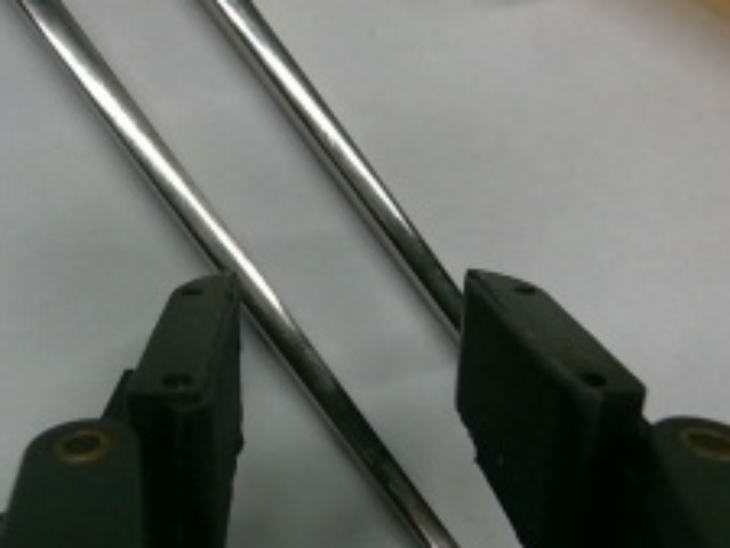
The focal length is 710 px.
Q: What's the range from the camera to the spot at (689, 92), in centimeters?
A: 14.2 cm
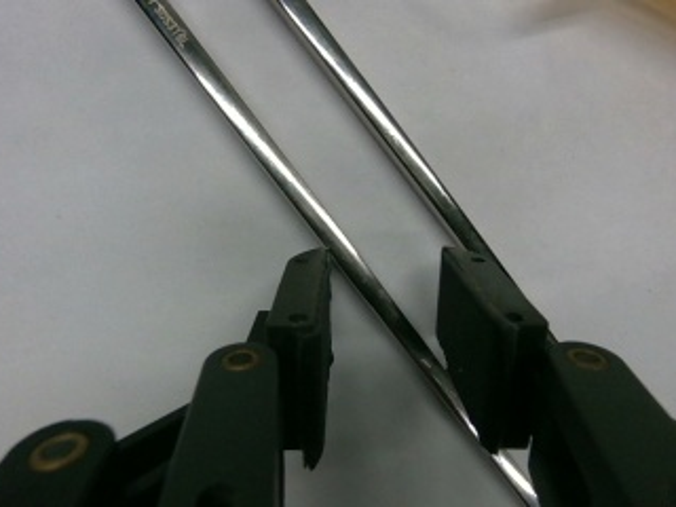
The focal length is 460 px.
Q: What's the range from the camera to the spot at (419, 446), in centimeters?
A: 10.8 cm
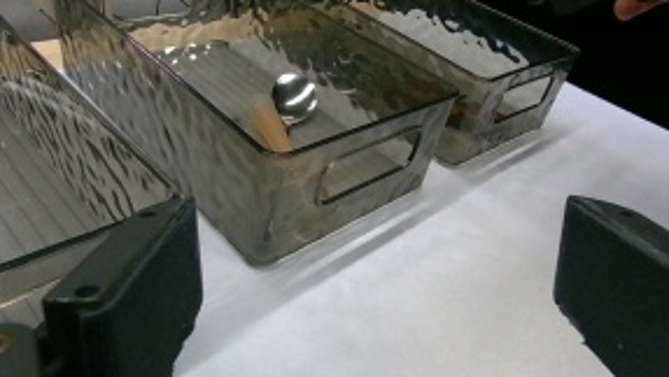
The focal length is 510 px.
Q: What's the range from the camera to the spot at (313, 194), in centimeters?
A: 26.4 cm
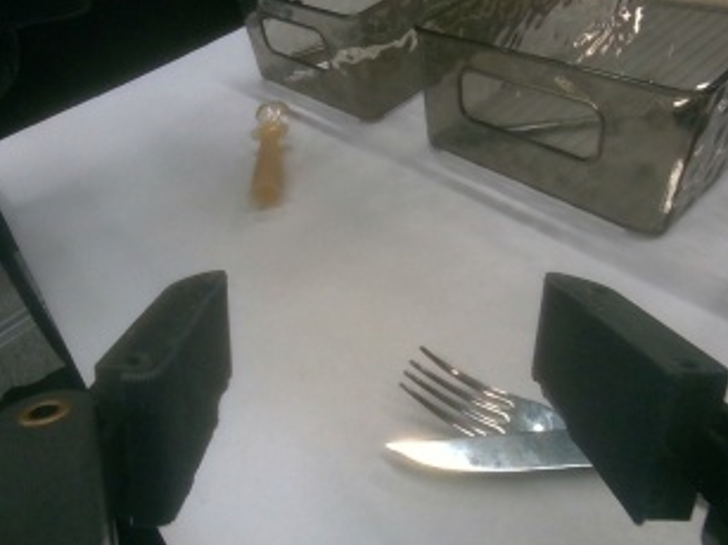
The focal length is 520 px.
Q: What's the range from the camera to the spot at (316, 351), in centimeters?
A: 23.7 cm
